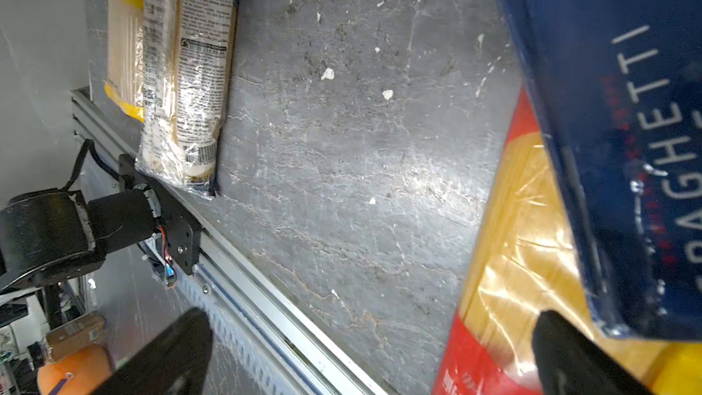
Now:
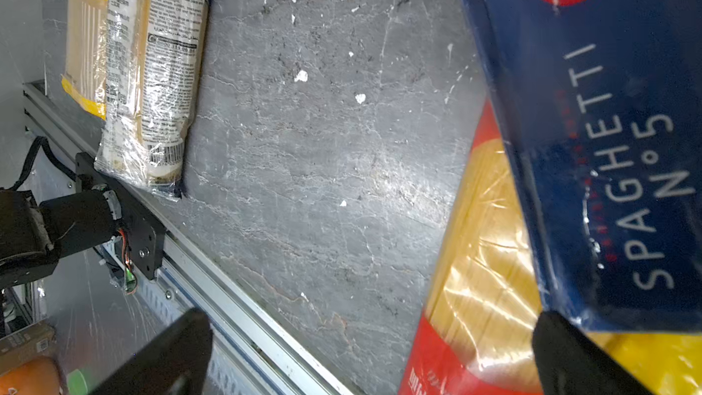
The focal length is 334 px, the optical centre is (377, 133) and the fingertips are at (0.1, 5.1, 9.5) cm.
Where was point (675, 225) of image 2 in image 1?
out of view
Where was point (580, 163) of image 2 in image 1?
[631, 156]
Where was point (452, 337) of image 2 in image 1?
[488, 339]
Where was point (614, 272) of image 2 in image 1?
[674, 275]
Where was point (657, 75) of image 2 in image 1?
out of view
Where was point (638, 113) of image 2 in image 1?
[701, 100]
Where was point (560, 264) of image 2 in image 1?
[609, 266]
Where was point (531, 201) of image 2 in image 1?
[575, 198]
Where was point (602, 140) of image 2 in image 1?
[658, 131]
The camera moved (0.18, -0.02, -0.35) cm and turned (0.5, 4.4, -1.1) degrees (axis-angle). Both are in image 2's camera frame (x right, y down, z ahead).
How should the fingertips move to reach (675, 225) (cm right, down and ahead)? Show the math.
Same point in image 1: out of view, so can't triangulate
Depth by eye: about 9.0 cm
Right of the camera: about 8.1 cm
Down from the camera: about 2.3 cm
Offset = (right, down, depth) - fingertips = (8.1, 2.3, 9.0) - (0.1, 5.1, 9.5) = (8.0, -2.8, -0.5) cm
Is that point where the fingertips would close? no
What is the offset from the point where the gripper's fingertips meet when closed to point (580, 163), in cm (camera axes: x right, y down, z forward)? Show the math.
Same point in image 1: (631, 156)
Lens distortion: small
With the camera's turn undone = (631, 156) rotated by (-0.5, -4.4, 1.1) degrees = (592, 162)
Parallax in x = 592 - 580 = 12 px
Pixels from centre = 592 - 377 = 215 px
Depth = (focal length * move right - pixels from centre * move ahead) / parallax = (334 * 0.18 - 215 * (-0.35)) / 12 = (60.12 - (-75.25)) / 12 = 135.37 / 12 = 11.3 cm
Right of the camera = (x - centre x) * depth / focal length = (580 - 377) * 11.3 / 334 = 6.9 cm
Down from the camera = (y - centre y) * depth / focal length = (163 - 133) * 11.3 / 334 = 1.0 cm
Offset = (right, down, depth) - fingertips = (6.9, 1.0, 11.3) - (0.1, 5.1, 9.5) = (6.8, -4.1, 1.8) cm
Is that point where the fingertips would close? no
